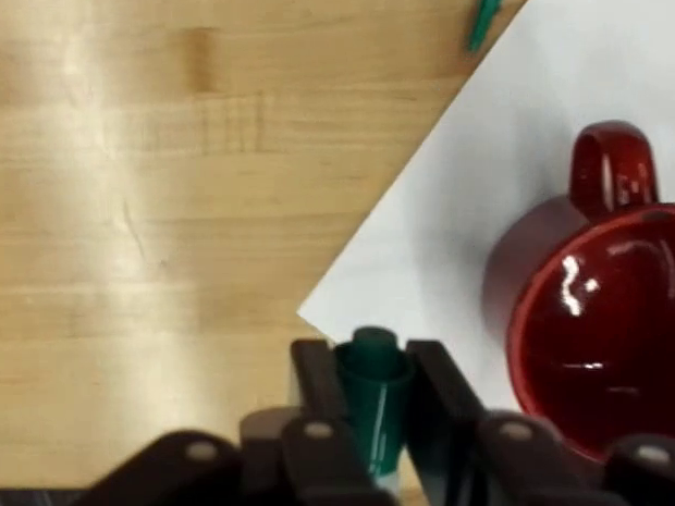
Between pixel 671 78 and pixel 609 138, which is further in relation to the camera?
pixel 671 78

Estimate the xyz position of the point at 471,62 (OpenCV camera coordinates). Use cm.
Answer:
(5.1, -7.4, 32.7)

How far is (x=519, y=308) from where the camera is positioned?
260mm

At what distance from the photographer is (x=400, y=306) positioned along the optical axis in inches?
13.63

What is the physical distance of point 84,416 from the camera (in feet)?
1.174

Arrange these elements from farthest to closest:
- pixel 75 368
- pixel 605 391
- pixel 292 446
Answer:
pixel 75 368 → pixel 605 391 → pixel 292 446

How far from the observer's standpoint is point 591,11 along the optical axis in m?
0.323

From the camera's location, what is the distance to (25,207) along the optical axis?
337 mm

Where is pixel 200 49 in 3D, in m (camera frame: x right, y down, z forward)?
(-0.056, -0.082, 0.326)

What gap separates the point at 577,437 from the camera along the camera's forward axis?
27.7 centimetres

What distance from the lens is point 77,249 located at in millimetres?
341

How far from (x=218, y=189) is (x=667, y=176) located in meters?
0.178

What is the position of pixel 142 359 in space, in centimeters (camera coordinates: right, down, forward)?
(-8.8, 4.8, 35.2)

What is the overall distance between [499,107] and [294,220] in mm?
92

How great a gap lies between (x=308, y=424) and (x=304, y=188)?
8.60 inches

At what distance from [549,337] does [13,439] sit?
0.245 m

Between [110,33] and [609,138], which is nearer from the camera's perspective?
[609,138]

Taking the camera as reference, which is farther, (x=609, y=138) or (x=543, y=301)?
(x=543, y=301)

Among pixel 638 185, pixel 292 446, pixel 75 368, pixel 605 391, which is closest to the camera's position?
pixel 292 446

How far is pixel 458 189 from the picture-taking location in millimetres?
335

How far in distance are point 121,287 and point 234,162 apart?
75 mm

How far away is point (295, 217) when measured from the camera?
33.9 cm

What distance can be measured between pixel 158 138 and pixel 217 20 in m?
0.053
